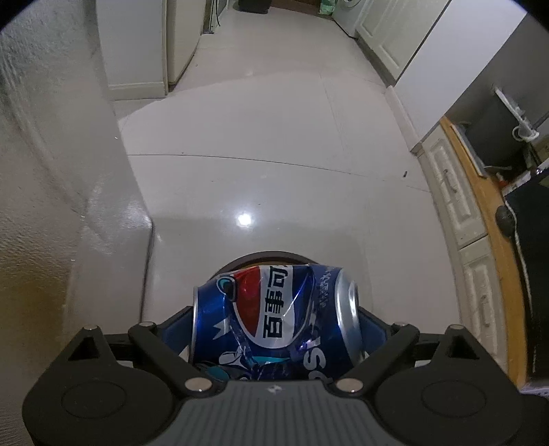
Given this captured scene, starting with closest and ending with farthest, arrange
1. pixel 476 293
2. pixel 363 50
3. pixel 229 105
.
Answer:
pixel 476 293, pixel 229 105, pixel 363 50

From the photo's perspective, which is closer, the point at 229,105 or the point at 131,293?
the point at 131,293

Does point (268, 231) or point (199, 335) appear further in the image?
point (268, 231)

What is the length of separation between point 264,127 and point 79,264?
770 mm

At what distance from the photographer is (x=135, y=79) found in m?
0.680

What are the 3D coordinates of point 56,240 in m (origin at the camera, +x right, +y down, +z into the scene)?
(-0.202, -0.010, 0.174)

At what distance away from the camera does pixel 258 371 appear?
0.110 metres

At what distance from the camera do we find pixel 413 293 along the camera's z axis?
0.722 m

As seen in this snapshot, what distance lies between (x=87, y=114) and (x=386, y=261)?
79.5cm

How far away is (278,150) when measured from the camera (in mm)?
793

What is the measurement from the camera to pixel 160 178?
0.663 m

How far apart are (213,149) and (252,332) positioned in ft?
2.424

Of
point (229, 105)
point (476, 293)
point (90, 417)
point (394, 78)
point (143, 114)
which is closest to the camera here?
point (90, 417)

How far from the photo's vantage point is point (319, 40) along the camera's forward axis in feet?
4.219

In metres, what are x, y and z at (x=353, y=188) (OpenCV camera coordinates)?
(0.264, -0.209, 0.810)

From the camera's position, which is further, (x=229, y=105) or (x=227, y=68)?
(x=227, y=68)

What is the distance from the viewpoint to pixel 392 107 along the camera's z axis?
3.549 ft

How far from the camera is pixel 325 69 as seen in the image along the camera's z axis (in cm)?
110.6

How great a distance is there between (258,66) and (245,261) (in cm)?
107.5

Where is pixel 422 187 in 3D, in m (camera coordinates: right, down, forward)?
(0.616, -0.263, 0.915)

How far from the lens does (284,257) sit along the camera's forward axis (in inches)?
14.88

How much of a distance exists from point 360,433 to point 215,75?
1.192 m

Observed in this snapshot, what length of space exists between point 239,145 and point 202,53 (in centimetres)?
70.5
